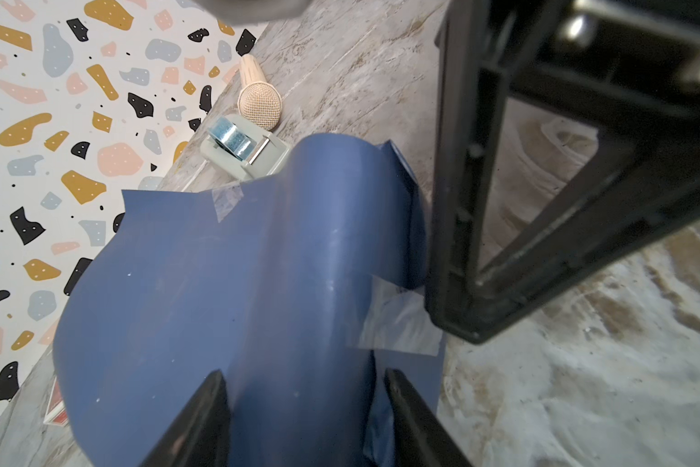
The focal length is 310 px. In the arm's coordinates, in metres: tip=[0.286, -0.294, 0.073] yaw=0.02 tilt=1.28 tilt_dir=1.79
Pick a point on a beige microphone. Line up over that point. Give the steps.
Beige microphone: pixel (259, 102)
Spot straight below the gripper: (306, 395)
Error right in the image ≈ -0.073 m
Error up in the image ≈ 0.280 m
Image right, in the arm's axes = (cos(yaw), sin(yaw)) = (cos(0.02), sin(0.02)) = (1.000, 0.020)
Image up, in the arm's axes = (-sin(yaw), cos(yaw)) = (-0.020, 1.000)
Move = error right × image right + error up × image up = -0.073 × (1.000, 0.020) + 0.280 × (-0.020, 1.000) = (-0.079, 0.279) m
Goal = tip + move = (0.286, -0.294) + (-0.079, 0.279) = (0.207, -0.015) m
Distance to move = √((-0.079)² + 0.279²) = 0.290 m
Lined up already (within 0.02 m)? 0.290 ≥ 0.02, so no
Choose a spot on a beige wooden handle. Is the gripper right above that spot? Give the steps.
Beige wooden handle: pixel (250, 70)
Spot straight below the gripper: (306, 395)
Error right in the image ≈ -0.103 m
Error up in the image ≈ 0.393 m
Image right, in the arm's axes = (cos(yaw), sin(yaw)) = (cos(0.02), sin(0.02)) = (1.000, 0.020)
Image up, in the arm's axes = (-sin(yaw), cos(yaw)) = (-0.020, 1.000)
Move = error right × image right + error up × image up = -0.103 × (1.000, 0.020) + 0.393 × (-0.020, 1.000) = (-0.111, 0.391) m
Goal = tip + move = (0.286, -0.294) + (-0.111, 0.391) = (0.175, 0.097) m
Distance to move = √((-0.111)² + 0.391²) = 0.406 m
Lined up (within 0.02 m)? 0.406 ≥ 0.02, so no
